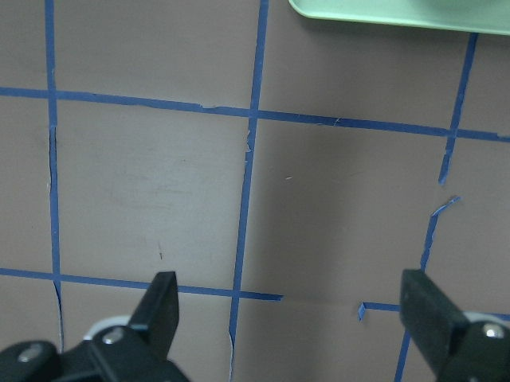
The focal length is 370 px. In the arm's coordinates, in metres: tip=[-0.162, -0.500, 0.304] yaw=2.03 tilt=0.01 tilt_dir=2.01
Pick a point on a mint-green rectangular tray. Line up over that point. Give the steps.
Mint-green rectangular tray: pixel (486, 16)
Spot straight below the gripper: (273, 170)
Offset right in the picture: about 0.239 m
Offset up in the picture: about 0.171 m
Picture right, in the arm's axes = (cos(yaw), sin(yaw)) = (cos(2.03), sin(2.03)) = (-0.443, 0.896)
Picture up, in the arm's axes = (-sin(yaw), cos(yaw)) = (-0.896, -0.443)
Move = offset right * picture right + offset up * picture up = 0.239 * (-0.443, 0.896) + 0.171 * (-0.896, -0.443) = (-0.259, 0.138) m
Target = tip + move = (-0.162, -0.500) + (-0.259, 0.138) = (-0.421, -0.362) m
Distance to move = sqrt((-0.259)^2 + 0.138^2) = 0.293 m
Lined up already (within 0.02 m)? 0.293 >= 0.02, so no
